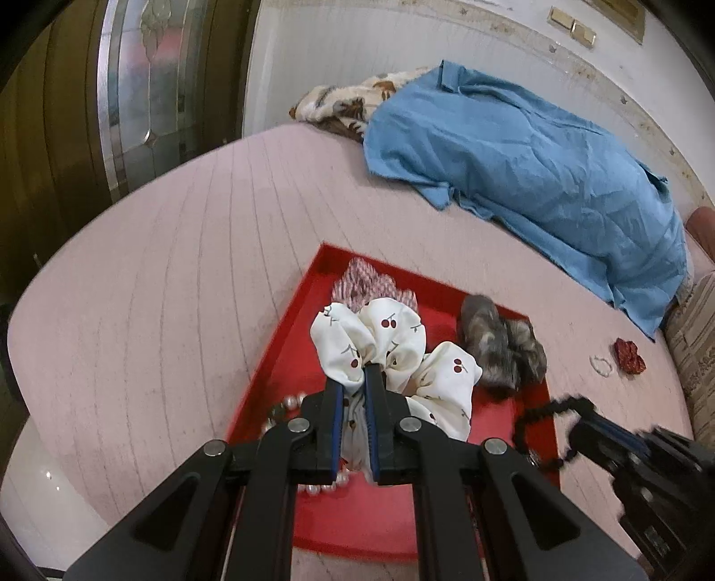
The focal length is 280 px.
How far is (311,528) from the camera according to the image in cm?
12.1

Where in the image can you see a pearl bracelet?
[286, 402]

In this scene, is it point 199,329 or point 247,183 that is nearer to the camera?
point 199,329

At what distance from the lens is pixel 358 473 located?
0.153 m

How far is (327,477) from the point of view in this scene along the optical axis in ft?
0.213

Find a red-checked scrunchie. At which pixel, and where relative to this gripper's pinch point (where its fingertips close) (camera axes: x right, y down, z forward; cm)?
(370, 281), offset (1.3, -5.1, 10.6)

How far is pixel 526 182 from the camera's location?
0.451m

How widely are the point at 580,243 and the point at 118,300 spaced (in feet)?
2.658

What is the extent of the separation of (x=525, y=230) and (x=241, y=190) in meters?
0.554

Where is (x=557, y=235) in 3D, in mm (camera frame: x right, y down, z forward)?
(458, -147, 485)

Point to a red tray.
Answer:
(286, 339)

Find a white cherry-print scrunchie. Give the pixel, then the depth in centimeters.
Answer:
[393,339], 12.3 centimeters

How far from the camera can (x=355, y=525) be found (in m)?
0.128

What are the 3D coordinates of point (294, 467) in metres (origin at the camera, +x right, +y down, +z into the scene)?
(-0.017, 0.046, 0.065)

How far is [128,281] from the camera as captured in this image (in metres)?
0.212

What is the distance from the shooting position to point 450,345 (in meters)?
0.129

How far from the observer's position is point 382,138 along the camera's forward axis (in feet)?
1.652

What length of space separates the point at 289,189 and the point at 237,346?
11.22 inches

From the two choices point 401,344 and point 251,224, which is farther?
point 251,224

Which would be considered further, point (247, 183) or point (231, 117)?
point (231, 117)

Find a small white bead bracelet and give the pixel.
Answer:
(600, 366)

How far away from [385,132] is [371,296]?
0.452 metres

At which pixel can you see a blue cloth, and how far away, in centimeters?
(527,170), 44.6 centimeters
